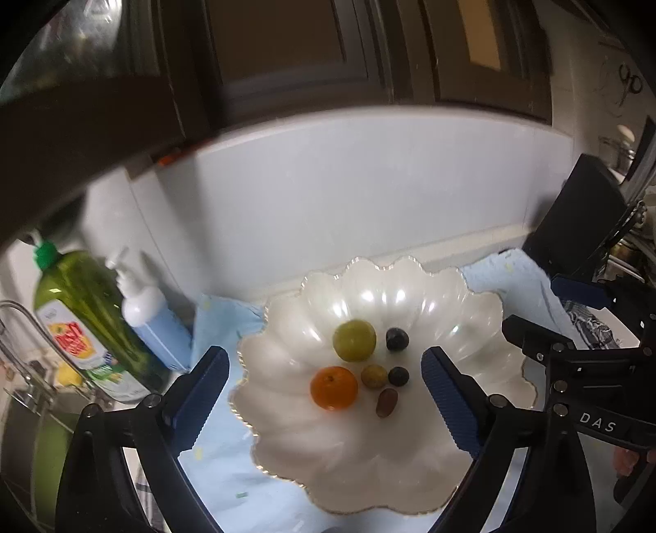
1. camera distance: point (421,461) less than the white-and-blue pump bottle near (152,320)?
yes
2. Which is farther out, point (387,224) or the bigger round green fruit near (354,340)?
point (387,224)
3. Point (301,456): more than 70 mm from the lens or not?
yes
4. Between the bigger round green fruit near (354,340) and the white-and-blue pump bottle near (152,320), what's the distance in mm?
227 mm
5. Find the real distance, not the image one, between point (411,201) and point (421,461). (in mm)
291 mm
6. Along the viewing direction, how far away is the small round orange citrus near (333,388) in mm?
218 mm
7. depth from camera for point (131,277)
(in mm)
222 mm
